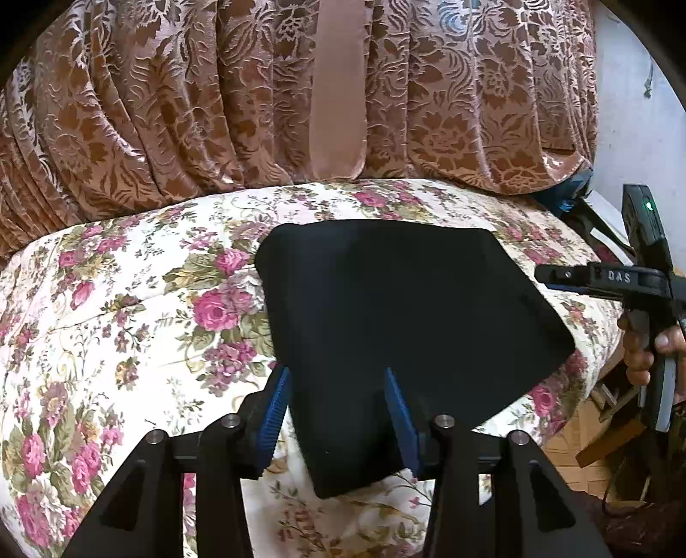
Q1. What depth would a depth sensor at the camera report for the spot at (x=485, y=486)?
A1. 15.3 centimeters.

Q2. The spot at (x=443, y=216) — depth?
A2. 49.9 centimeters.

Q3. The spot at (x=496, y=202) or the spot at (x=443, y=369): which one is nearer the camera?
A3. The spot at (x=443, y=369).

